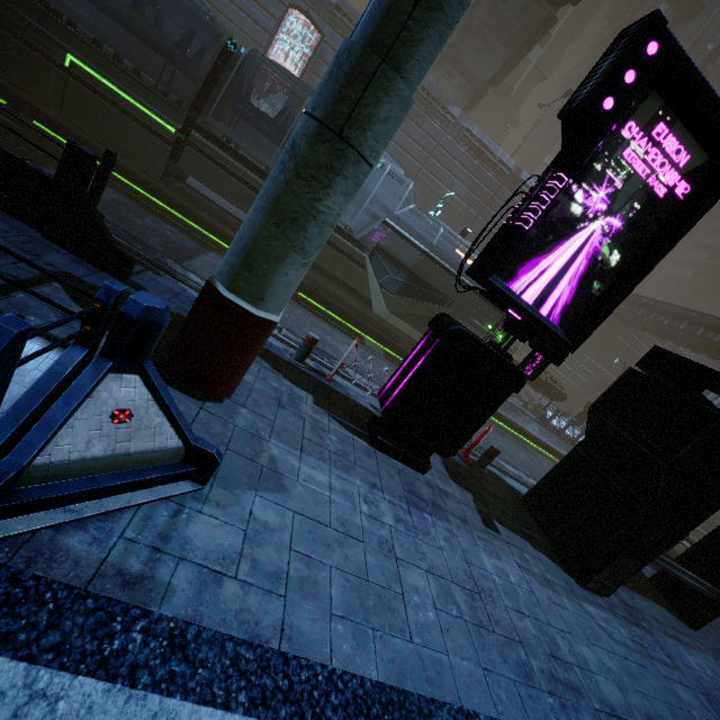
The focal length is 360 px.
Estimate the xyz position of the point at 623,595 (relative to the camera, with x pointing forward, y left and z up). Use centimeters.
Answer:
(688, -504, -450)

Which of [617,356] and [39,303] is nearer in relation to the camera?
[39,303]

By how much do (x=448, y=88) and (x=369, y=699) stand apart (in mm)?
39798

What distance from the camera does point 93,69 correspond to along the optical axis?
1053 centimetres

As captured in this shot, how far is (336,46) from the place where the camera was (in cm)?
2466

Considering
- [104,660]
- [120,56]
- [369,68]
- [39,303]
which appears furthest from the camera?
[120,56]

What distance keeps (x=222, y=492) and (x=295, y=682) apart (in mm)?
1484

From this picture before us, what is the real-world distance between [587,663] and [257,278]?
19.5 feet

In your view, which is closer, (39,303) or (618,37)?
(39,303)

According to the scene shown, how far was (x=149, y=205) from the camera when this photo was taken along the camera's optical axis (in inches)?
501

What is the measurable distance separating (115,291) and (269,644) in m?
2.52

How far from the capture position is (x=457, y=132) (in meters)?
27.6

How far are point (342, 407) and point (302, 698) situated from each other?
13.3 ft

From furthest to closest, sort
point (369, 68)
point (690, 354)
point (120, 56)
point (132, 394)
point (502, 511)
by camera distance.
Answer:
point (690, 354) → point (120, 56) → point (502, 511) → point (369, 68) → point (132, 394)

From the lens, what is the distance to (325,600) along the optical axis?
2.93 m

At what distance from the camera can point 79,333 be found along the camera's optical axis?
2.23 metres

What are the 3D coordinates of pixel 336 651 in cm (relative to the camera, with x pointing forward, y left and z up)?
(263, 17, -214)

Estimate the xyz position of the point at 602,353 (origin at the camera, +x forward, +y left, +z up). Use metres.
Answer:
(35.94, -24.20, 0.62)

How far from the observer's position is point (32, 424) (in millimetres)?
2234

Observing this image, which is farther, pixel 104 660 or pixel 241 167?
pixel 241 167

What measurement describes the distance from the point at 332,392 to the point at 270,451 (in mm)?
2449

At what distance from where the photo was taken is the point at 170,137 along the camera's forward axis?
11.4 m

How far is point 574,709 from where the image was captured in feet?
11.9
